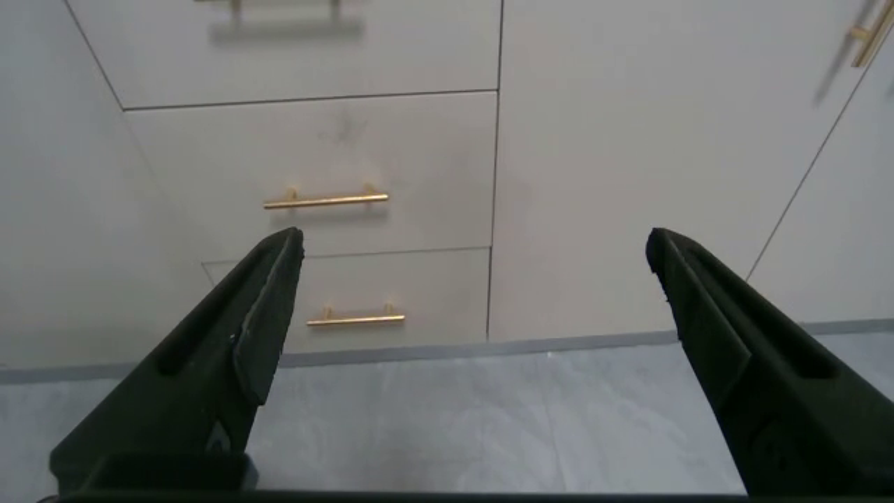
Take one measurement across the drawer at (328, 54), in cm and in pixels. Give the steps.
Physical size: about 40.7 cm
Endpoints: (95, 54), (497, 54)
Apparent size = 497 - 95 = 402 px
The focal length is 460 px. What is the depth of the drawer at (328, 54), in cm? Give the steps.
Distance = focal length * physical size / apparent size = 460 * 40.7 / 402 = 46.6 cm
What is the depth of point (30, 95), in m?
0.481
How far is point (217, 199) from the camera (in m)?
0.580
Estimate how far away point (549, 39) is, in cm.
46.7
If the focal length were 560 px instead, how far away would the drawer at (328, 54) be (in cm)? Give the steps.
Distance = focal length * physical size / apparent size = 560 * 40.7 / 402 = 56.7 cm
